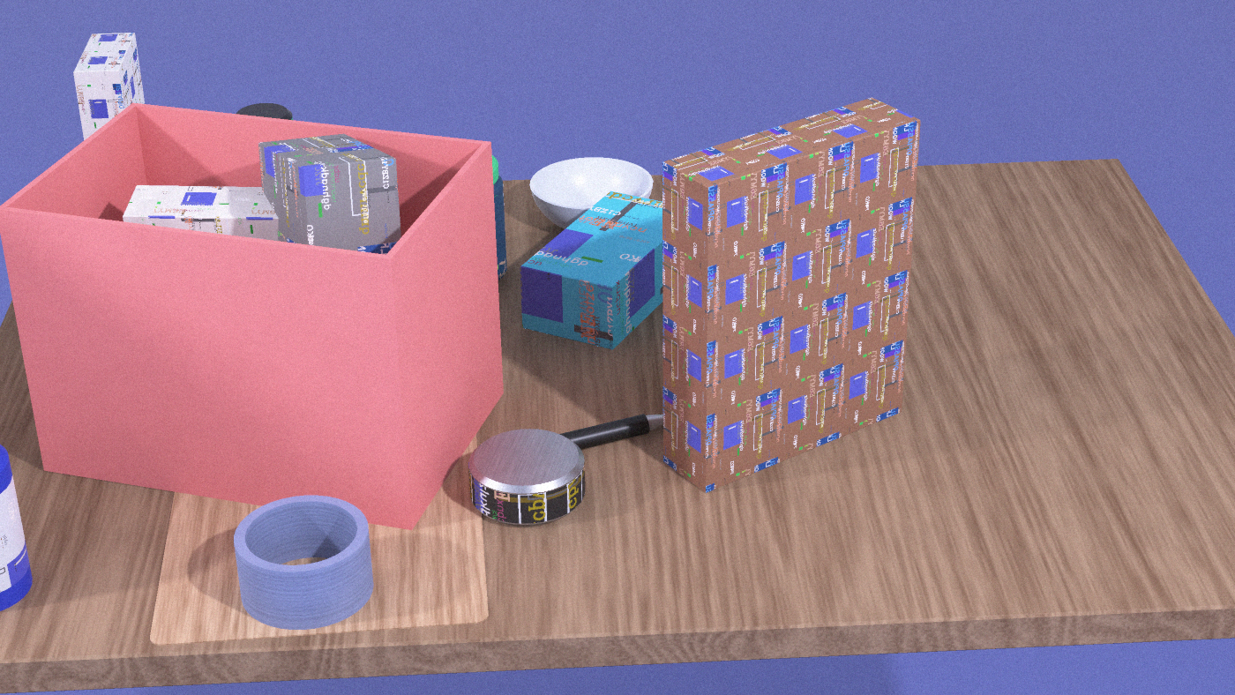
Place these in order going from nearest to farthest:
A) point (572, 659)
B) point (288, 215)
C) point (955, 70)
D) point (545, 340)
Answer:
point (572, 659) → point (288, 215) → point (545, 340) → point (955, 70)

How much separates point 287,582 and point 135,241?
26.6 centimetres

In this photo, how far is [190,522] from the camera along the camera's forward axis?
1470 millimetres

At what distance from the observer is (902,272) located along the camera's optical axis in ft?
4.999

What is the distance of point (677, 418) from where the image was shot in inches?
58.93

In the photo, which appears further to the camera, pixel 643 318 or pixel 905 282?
pixel 643 318

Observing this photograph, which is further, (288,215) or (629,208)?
(629,208)

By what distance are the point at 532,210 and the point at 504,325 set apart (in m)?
0.227

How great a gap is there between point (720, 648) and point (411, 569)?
22.6cm

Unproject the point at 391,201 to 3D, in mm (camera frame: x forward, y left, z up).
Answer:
(1430, 161, 104)

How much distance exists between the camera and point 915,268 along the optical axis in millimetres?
1804

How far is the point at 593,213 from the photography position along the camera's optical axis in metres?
1.774

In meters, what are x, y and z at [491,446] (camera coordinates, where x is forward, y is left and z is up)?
(1.488, 0.093, -0.073)

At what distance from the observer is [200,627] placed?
136.1cm

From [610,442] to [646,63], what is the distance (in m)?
3.159

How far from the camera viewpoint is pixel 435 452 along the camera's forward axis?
1484mm

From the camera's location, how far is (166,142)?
62.73 inches
